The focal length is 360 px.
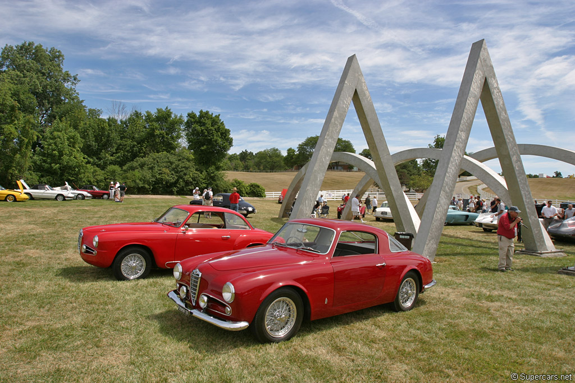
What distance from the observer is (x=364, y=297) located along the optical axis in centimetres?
518

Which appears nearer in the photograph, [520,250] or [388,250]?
[388,250]

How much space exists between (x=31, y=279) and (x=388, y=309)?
674cm

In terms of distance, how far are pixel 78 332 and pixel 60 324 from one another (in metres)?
0.46

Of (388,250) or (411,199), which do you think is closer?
(388,250)

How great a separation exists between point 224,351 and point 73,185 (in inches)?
1692

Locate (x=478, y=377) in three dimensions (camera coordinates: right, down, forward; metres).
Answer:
(1.97, 1.92, 3.71)

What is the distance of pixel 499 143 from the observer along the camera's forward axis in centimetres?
1183

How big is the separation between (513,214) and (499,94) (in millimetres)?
4615

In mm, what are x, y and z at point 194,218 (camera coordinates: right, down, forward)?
(-2054, 604, 7938)

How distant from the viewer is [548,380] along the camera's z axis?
3742 millimetres

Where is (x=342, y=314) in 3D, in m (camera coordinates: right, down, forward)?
(0.82, 1.85, 5.43)

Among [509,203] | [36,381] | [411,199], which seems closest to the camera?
[36,381]

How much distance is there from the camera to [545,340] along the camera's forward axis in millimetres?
4691

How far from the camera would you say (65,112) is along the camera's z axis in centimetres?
5194

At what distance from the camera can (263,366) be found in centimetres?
380

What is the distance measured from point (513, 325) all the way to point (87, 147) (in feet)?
181

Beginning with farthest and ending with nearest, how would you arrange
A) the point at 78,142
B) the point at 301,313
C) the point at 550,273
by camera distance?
the point at 78,142 → the point at 550,273 → the point at 301,313

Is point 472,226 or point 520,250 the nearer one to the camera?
point 520,250

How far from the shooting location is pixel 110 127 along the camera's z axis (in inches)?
2131

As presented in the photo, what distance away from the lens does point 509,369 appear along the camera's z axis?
12.8 feet

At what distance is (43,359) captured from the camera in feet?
12.6

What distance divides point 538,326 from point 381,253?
2405 millimetres
